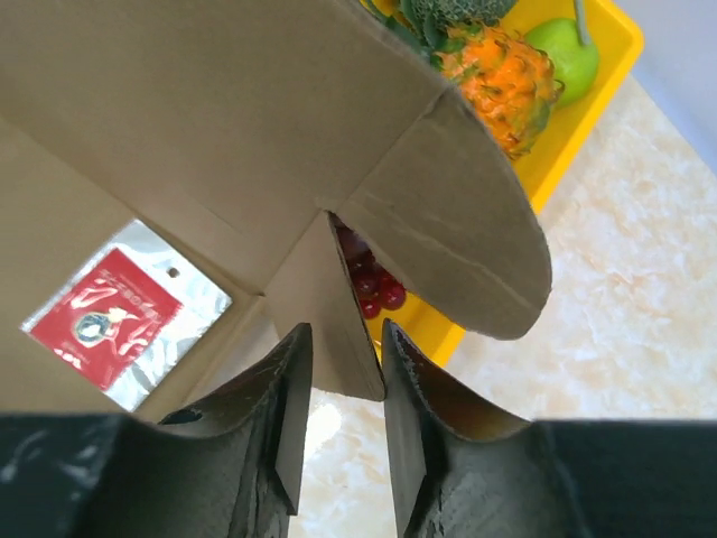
depth check: the spot at (77, 501) beyond the spot at (91, 395)?
A) Yes B) No

B)

Depth to the spot at (687, 126), please.
A) 93.9 cm B) 45.7 cm

B)

Camera-to-spot at (287, 358) range?
A) 10.9 cm B) 47.1 cm C) 22.6 cm D) 98.3 cm

A)

How far does the spot at (617, 353) lie from the point of view of this shot?
A) 75.8 cm B) 41.0 cm

B)

